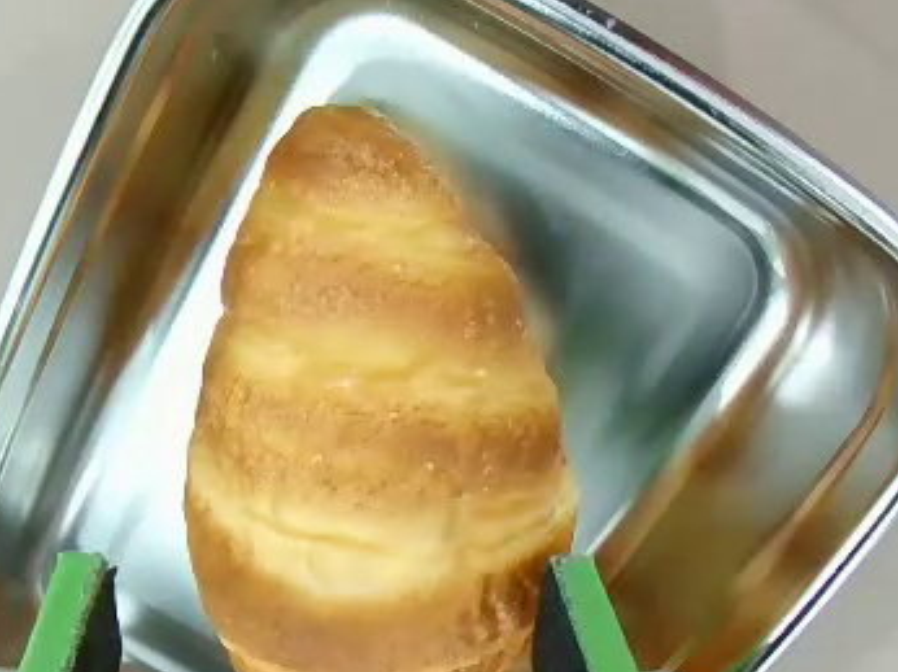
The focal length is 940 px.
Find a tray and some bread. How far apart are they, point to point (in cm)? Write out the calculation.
Tray: pixel (743, 323), depth ≈ 16.5 cm
Bread: pixel (380, 491), depth ≈ 14.1 cm
Gap in the image plane ≈ 7.4 cm
Depth gap = 16.5 - 14.1 = 2.4 cm
Distance = sqrt(gap in the image plane^2 + depth gap^2) = sqrt(7.4^2 + 2.4^2) = 7.8 cm
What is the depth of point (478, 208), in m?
0.169
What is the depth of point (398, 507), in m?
0.141
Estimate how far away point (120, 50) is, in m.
0.116
